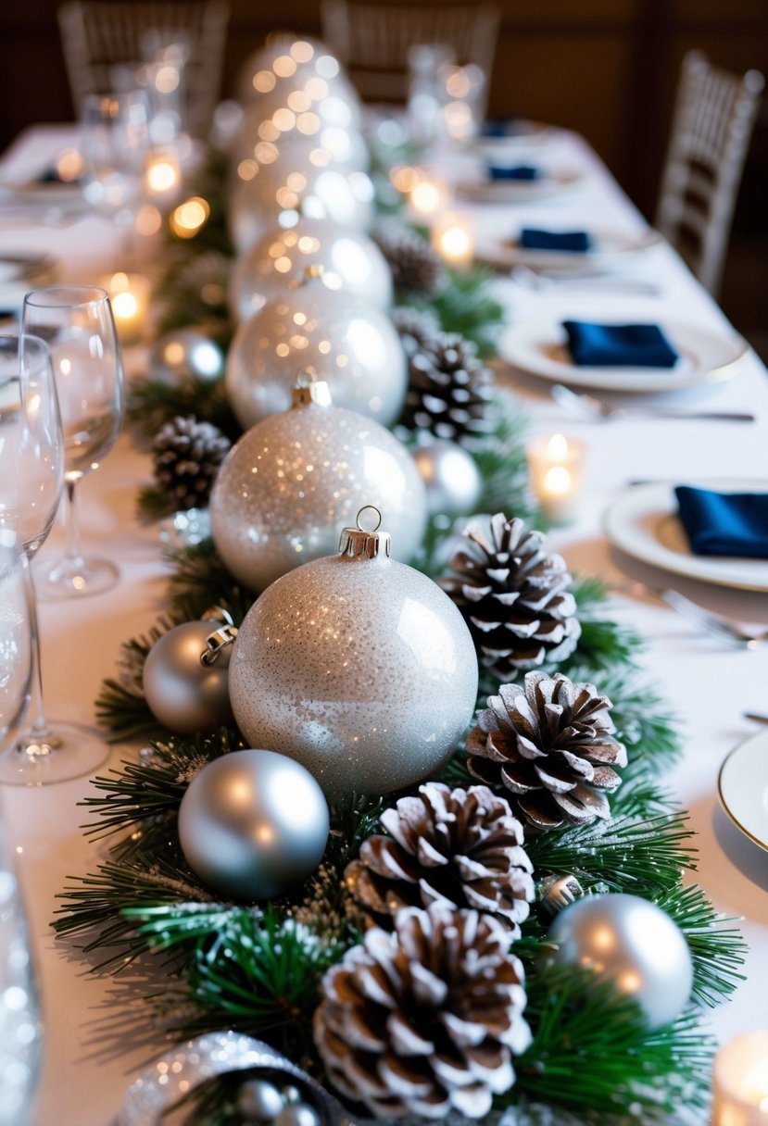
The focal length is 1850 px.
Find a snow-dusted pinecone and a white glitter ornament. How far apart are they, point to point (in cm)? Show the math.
Snow-dusted pinecone: pixel (446, 857), depth ~ 83.9 cm
White glitter ornament: pixel (356, 670), depth ~ 88.7 cm
Offset across the image ~ 9.2 cm
Depth offset = 88.7 - 83.9 = 4.8 cm
Straight-line distance = sqrt(offset across the image**2 + depth offset**2) = sqrt(9.2**2 + 4.8**2) = 10.4 cm
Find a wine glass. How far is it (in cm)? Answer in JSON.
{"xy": [80, 410], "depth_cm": 112.4}
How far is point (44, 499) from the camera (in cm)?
97.4
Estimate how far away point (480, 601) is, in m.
1.045
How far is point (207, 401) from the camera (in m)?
1.399
